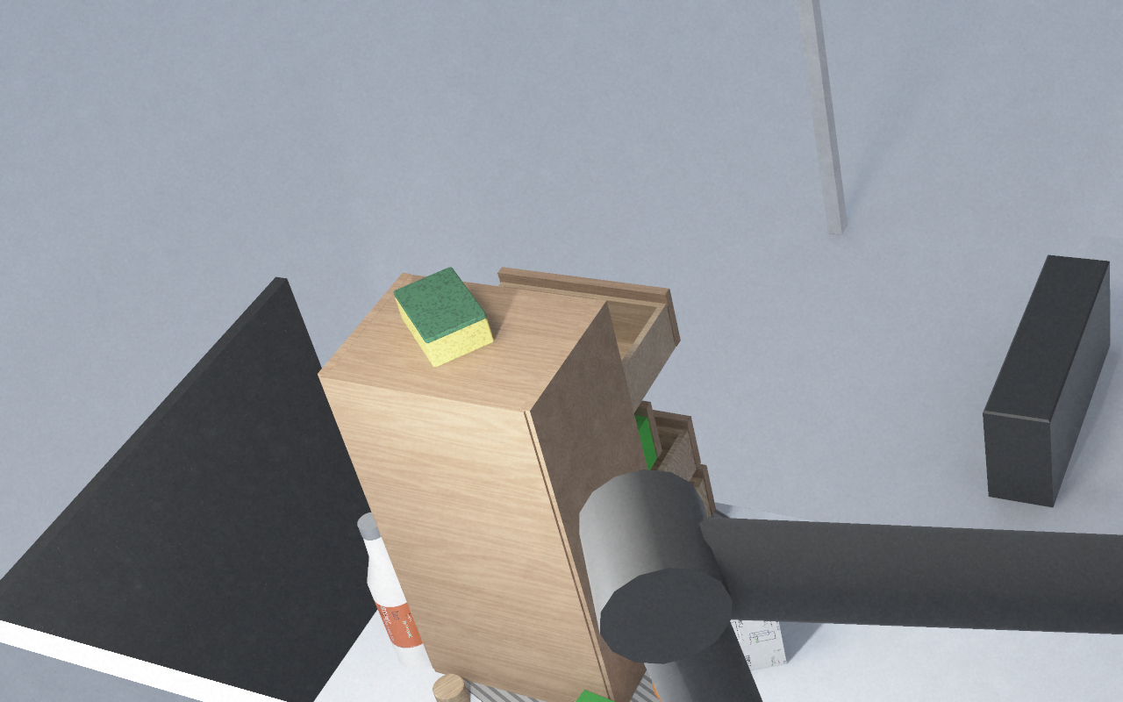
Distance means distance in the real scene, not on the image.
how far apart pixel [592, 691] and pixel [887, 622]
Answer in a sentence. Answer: Taking depth into account, pixel [592, 691] and pixel [887, 622] are 2 feet apart.
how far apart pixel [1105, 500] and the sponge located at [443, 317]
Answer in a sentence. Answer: Taking depth into account, pixel [1105, 500] and the sponge located at [443, 317] are 6 feet apart.
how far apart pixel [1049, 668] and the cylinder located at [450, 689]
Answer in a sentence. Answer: Taking depth into account, pixel [1049, 668] and the cylinder located at [450, 689] are 2 feet apart.
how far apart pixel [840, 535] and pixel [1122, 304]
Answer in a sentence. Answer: Taking depth into account, pixel [840, 535] and pixel [1122, 304] are 9 feet apart.
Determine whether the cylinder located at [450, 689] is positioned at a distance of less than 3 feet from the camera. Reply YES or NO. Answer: NO
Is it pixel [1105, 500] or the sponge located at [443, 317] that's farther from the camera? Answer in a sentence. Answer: Of pixel [1105, 500] and the sponge located at [443, 317], the more distant from the viewpoint is pixel [1105, 500].
